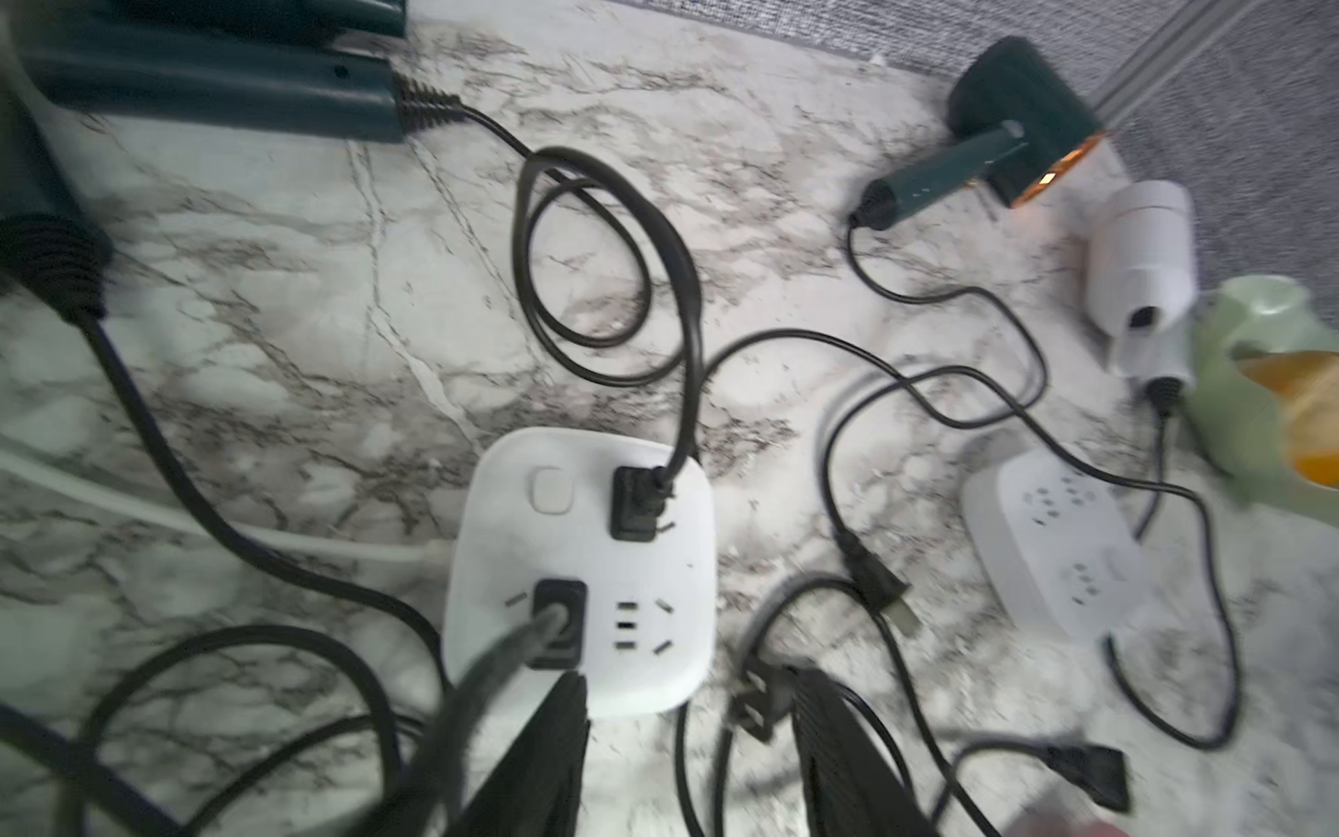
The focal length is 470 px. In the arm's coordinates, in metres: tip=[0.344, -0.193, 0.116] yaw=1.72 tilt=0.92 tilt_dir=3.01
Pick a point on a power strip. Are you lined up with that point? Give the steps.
Power strip: pixel (501, 536)
Going straight down, the gripper lands at: (630, 676)
Offset right in the picture ~ -0.039 m
Offset up in the picture ~ 0.035 m
Picture right, in the arm's axes = (cos(yaw), sin(yaw)) = (cos(1.72), sin(1.72)) = (-0.149, 0.989)
Picture up, in the arm's axes = (-sin(yaw), cos(yaw)) = (-0.989, -0.149)
Move = offset right * picture right + offset up * picture up = -0.039 * (-0.149, 0.989) + 0.035 * (-0.989, -0.149) = (-0.029, -0.044) m
New position = tip + move = (0.344, -0.193) + (-0.029, -0.044) = (0.315, -0.237) m
Distance to move = sqrt((-0.029)**2 + (-0.044)**2) = 0.053 m
Lined up (within 0.02 m)? 0.053 >= 0.02, so no
